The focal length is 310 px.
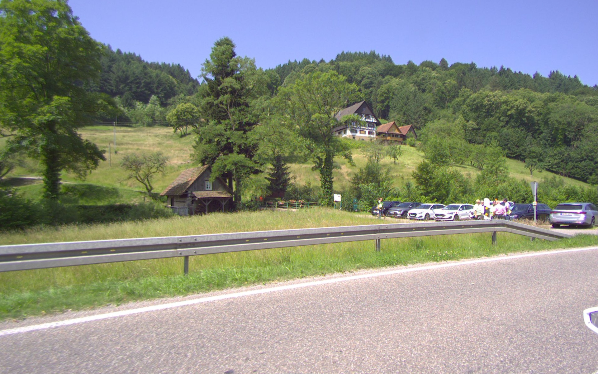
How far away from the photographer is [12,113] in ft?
88.6

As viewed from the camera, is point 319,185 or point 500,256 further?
point 319,185

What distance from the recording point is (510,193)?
38377 mm

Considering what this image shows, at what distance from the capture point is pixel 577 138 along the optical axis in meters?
58.0

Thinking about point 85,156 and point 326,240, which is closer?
point 326,240

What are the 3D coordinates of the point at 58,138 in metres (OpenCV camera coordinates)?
(-21.44, -4.32, 27.02)

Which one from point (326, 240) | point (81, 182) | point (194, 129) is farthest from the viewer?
point (81, 182)

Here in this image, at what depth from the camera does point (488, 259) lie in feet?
22.2

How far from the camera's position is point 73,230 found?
17.1m

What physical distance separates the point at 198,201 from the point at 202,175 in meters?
3.34

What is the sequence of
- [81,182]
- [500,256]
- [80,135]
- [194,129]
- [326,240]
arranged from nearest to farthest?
1. [326,240]
2. [500,256]
3. [80,135]
4. [194,129]
5. [81,182]

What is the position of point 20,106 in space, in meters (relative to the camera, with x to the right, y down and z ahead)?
(-26.00, -7.34, 28.36)

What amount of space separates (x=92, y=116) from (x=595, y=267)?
39.4 meters

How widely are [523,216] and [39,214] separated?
27.5 metres

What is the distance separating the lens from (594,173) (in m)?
57.3

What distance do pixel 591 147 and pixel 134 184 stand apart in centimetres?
8157

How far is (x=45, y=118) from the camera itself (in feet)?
81.1

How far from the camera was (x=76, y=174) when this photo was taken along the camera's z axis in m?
54.3

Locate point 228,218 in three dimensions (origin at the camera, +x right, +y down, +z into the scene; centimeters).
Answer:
(-478, 187, 2020)

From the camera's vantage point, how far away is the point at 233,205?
139 feet

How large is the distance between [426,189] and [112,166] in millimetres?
63415

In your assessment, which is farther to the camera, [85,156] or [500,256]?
[85,156]

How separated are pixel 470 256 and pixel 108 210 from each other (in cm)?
3851
